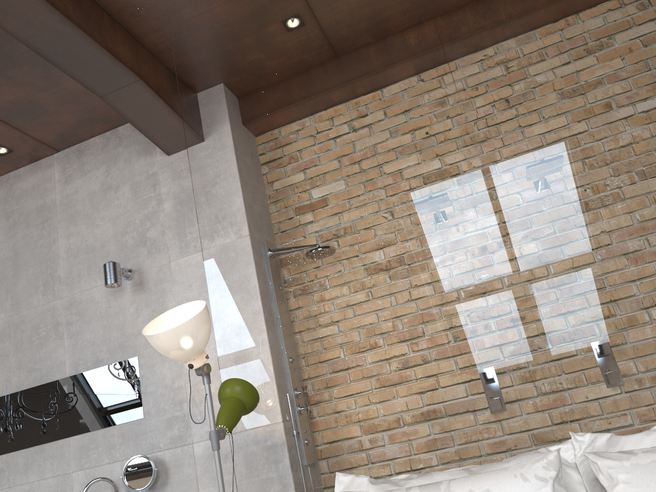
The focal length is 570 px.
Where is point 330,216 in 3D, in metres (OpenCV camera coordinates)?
(0.01, -0.14, 2.66)

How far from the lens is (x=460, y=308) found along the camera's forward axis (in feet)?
7.75

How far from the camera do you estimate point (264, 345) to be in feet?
8.56

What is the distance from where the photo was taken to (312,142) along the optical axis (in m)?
2.80

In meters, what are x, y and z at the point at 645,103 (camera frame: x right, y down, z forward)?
(1.30, -0.58, 2.32)

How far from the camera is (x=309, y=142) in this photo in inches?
110

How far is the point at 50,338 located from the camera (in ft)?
12.5

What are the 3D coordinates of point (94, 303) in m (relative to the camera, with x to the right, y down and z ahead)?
(-1.55, 0.38, 3.77)

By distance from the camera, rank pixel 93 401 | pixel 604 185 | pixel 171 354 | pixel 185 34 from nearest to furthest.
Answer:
pixel 171 354 < pixel 604 185 < pixel 185 34 < pixel 93 401

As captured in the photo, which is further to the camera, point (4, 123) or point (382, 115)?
point (4, 123)

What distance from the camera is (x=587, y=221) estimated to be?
89.9 inches

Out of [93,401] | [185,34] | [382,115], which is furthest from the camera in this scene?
[93,401]

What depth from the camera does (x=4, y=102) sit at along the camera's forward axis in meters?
3.60

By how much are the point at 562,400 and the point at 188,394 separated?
7.00ft

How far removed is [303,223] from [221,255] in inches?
17.7

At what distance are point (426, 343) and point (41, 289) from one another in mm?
2880

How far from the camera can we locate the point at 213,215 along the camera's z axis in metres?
2.88

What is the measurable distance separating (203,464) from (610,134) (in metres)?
2.69

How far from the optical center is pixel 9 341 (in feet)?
12.9

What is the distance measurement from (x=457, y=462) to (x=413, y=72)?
1.75 meters

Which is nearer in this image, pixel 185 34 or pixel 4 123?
pixel 185 34

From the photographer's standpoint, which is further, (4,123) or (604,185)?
(4,123)

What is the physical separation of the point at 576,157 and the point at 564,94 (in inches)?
11.7
